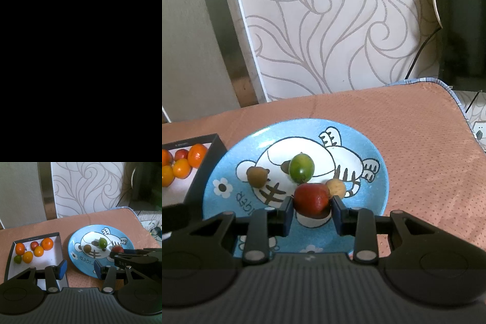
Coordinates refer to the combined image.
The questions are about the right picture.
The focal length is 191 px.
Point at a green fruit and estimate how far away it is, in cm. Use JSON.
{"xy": [301, 167], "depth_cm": 21.3}
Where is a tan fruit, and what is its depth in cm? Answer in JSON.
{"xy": [336, 189], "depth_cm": 19.0}
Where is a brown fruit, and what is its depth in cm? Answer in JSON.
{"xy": [257, 177], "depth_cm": 21.9}
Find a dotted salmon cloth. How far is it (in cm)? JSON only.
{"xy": [423, 140], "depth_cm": 24.9}
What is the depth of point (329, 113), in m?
0.330
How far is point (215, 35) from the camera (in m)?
0.325
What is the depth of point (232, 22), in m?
0.306
